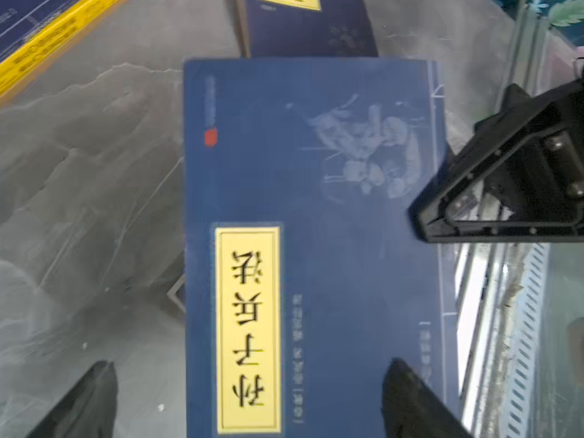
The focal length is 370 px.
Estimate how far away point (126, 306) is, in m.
0.303
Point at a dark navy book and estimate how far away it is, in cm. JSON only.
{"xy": [317, 286], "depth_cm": 17.9}
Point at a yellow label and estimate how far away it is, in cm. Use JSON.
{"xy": [247, 246], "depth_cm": 17.9}
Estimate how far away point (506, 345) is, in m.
0.417
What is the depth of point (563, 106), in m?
0.170
